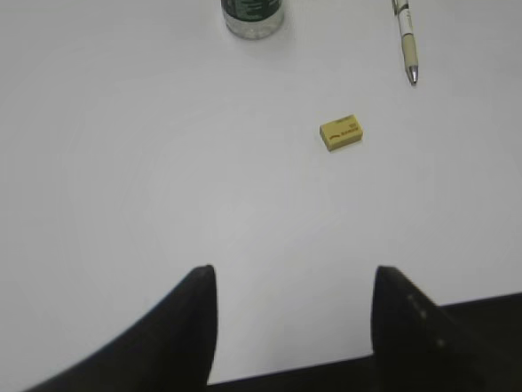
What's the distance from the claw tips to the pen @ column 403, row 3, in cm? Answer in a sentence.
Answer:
The separation between the fingertips and the pen @ column 403, row 3 measures 40.0cm.
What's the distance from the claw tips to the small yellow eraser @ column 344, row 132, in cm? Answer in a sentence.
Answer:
The separation between the fingertips and the small yellow eraser @ column 344, row 132 measures 26.7cm.
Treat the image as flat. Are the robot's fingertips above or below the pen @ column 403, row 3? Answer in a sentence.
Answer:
The robot's fingertips appear below the pen @ column 403, row 3 in the image.
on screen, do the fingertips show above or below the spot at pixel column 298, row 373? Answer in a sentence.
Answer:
In the picture, the fingertips are above the spot at pixel column 298, row 373.
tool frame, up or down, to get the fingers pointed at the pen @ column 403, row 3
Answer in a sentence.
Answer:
In the tool frame, pointing straight at the pen @ column 403, row 3 requires the gripper to move up.
